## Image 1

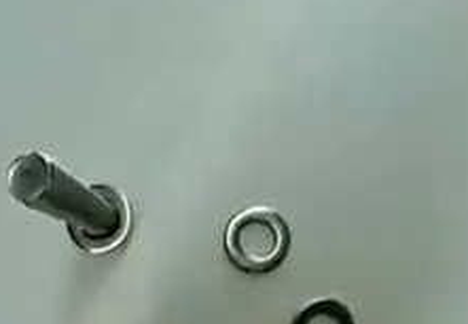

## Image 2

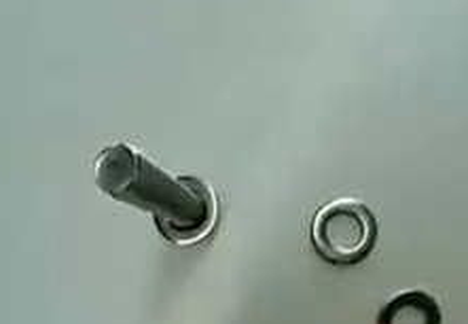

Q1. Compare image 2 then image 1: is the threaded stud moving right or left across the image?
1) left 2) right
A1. 1

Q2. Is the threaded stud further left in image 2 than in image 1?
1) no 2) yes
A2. 1

